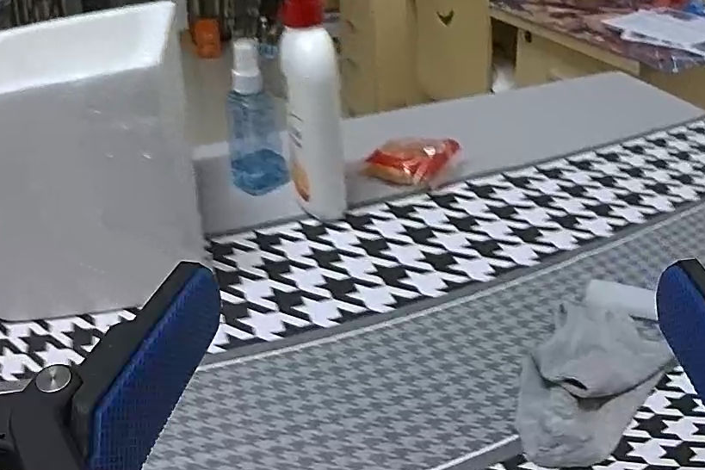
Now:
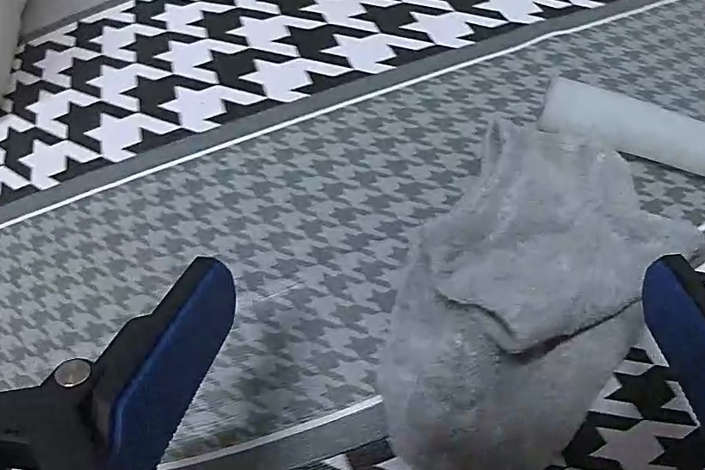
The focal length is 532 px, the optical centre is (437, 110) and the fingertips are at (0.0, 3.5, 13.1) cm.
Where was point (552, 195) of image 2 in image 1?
[596, 334]
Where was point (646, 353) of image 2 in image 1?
[650, 408]
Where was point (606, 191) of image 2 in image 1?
[623, 332]
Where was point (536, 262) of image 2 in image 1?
[592, 362]
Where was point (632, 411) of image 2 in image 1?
[645, 434]
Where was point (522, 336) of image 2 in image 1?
[588, 391]
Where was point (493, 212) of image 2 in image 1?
[569, 340]
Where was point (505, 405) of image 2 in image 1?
[582, 427]
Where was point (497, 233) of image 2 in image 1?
[571, 350]
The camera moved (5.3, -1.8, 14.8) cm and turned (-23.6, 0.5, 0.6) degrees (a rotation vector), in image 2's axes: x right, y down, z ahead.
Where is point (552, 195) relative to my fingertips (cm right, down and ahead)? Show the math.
In image 1: (596, 334)
Lens distortion: too large to triangulate
Depth by eye ≈ 14.2 cm
Right of the camera = (x - centre x) × depth / focal length = (552 - 437) × 14.2 / 532 = 3.1 cm
Down from the camera = (y - centre y) × depth / focal length = (195 - 110) × 14.2 / 532 = 2.3 cm
From the fingertips = (right, down, depth) - fingertips = (3.1, 2.3, 14.2) - (0.0, 3.5, 13.1) = (3.1, -1.2, 1.1) cm
Between the fingers? maybe
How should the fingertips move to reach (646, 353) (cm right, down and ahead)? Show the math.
In image 1: (650, 408)
Lens distortion: too large to triangulate
Depth by eye ≈ 12.9 cm
Right of the camera ≈ 5.8 cm
Down from the camera ≈ 6.8 cm
From the fingertips = (right, down, depth) - fingertips = (5.8, 6.8, 12.9) - (0.0, 3.5, 13.1) = (5.8, 3.3, -0.2) cm
Between the fingers? no
